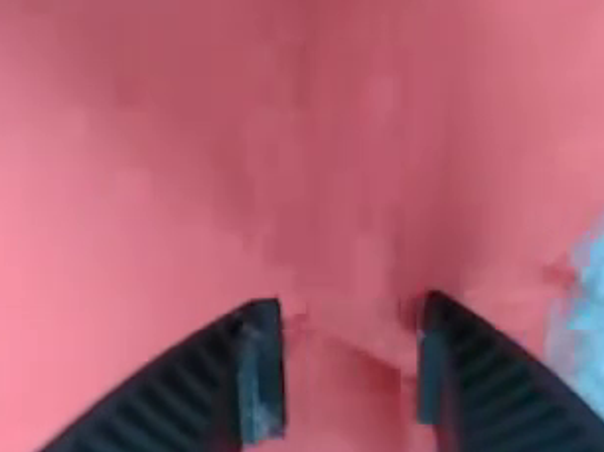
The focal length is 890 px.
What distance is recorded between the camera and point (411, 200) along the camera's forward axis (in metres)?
0.138

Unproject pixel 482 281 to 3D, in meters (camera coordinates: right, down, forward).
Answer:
(0.029, 0.009, 0.144)

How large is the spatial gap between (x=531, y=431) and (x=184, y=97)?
70mm

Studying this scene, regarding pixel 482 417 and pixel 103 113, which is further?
pixel 103 113

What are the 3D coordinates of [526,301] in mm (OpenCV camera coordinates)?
(37, 12, 147)

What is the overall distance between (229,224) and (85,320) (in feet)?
0.096

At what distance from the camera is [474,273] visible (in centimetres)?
14.3

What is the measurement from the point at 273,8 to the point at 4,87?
0.137 feet

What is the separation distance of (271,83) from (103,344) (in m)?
0.052

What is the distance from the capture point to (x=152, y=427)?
0.344ft

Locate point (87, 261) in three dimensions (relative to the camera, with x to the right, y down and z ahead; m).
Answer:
(-0.034, 0.006, 0.145)

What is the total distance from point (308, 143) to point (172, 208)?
0.024m

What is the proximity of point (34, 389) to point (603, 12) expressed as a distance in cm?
10.9

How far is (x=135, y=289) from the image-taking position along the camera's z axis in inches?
5.77

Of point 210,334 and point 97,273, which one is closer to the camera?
point 210,334

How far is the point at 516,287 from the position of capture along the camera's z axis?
145 millimetres

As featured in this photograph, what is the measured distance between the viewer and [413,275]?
0.469 ft

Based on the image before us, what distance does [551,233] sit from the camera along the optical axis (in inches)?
5.56

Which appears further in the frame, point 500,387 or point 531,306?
point 531,306

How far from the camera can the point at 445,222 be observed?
0.139m

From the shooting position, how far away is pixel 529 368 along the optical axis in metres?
0.114
